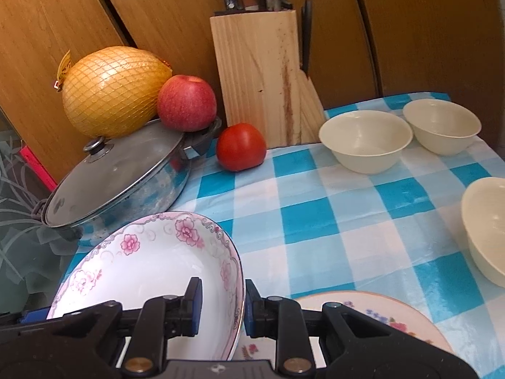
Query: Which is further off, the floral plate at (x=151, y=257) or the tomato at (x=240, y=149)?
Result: The tomato
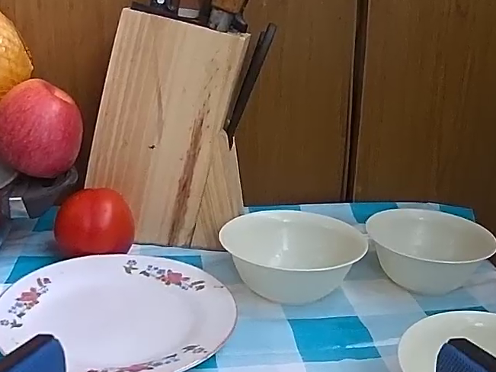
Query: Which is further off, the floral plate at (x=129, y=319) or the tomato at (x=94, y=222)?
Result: The tomato
